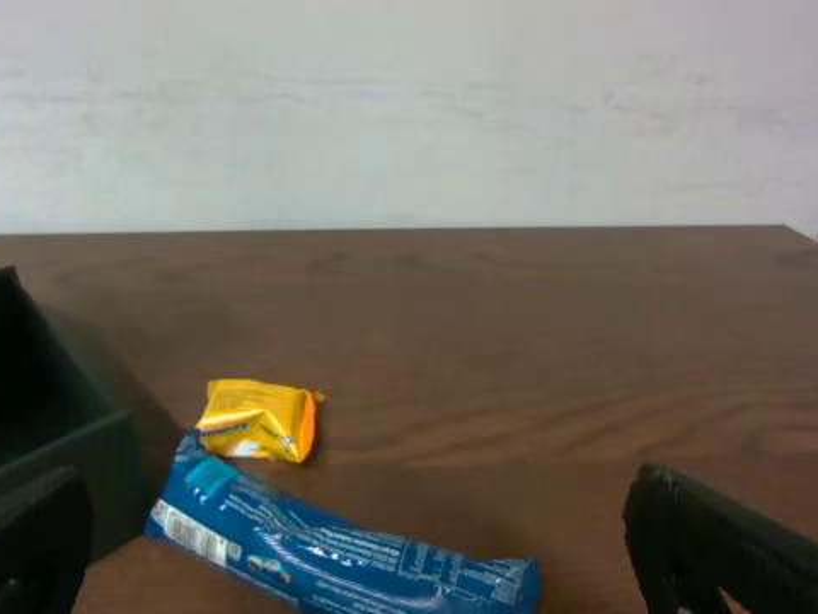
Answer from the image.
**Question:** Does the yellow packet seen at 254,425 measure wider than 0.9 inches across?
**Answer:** yes

